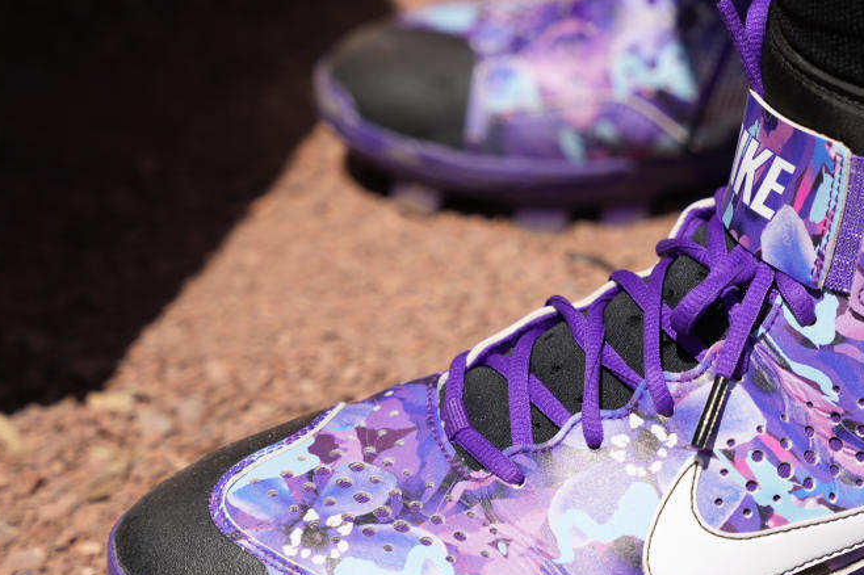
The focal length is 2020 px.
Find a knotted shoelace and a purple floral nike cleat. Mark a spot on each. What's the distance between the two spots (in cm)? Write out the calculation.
Knotted shoelace: at (661, 320), depth ≈ 56.8 cm
Purple floral nike cleat: at (720, 454), depth ≈ 55.7 cm
Difference in the image plane ≈ 4.0 cm
Depth difference = 56.8 - 55.7 = 1.1 cm
Distance = √(difference in the image plane² + depth difference²) = √(4.0² + 1.1²) = 4.1 cm
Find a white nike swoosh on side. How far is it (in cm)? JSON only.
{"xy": [809, 542], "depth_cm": 55.7}
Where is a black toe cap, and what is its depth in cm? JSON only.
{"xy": [201, 557], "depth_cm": 55.8}
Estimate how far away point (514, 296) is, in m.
0.762
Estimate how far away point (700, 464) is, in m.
0.557
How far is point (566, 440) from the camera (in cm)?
56.3
